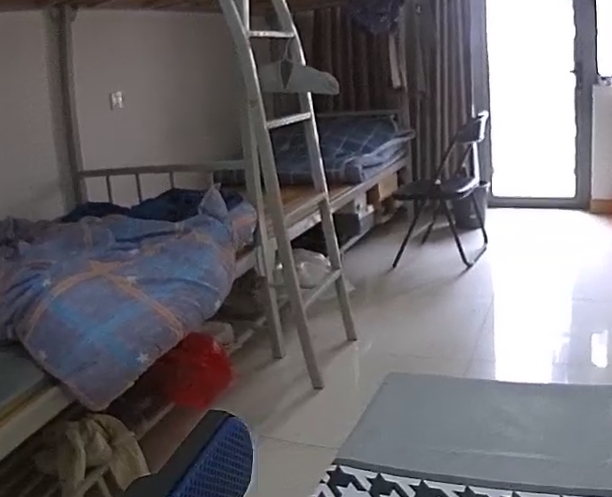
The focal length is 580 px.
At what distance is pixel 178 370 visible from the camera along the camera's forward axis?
5.656 ft

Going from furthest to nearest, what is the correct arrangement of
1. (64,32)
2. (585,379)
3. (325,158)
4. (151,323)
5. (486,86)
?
(486,86) → (325,158) → (64,32) → (585,379) → (151,323)

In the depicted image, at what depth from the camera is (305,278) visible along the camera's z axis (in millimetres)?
2226

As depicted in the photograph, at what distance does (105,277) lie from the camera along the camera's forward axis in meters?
1.262

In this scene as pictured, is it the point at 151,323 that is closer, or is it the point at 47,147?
the point at 151,323

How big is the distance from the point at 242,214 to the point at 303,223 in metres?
0.435

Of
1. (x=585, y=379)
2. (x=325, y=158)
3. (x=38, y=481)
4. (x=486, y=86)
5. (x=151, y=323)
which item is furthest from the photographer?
(x=486, y=86)

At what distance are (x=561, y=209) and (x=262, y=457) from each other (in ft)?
9.009

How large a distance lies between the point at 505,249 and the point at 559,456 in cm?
267.0

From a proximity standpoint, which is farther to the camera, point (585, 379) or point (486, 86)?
point (486, 86)

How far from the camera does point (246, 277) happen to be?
2.178 meters

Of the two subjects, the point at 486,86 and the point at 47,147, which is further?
the point at 486,86

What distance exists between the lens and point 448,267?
275.4 cm

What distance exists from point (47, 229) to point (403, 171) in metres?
2.325

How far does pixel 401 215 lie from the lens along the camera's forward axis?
3.438 m

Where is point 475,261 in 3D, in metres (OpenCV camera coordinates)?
(0.845, 0.065, 2.800)

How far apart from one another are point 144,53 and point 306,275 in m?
1.391

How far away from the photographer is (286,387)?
75.54 inches

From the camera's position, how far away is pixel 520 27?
331.4 centimetres

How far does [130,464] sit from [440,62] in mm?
2905

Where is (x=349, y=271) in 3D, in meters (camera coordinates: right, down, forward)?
(0.216, 0.115, 2.897)

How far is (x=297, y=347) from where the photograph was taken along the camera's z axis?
2.175 metres

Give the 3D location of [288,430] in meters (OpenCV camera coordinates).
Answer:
(-0.073, 0.538, 1.681)
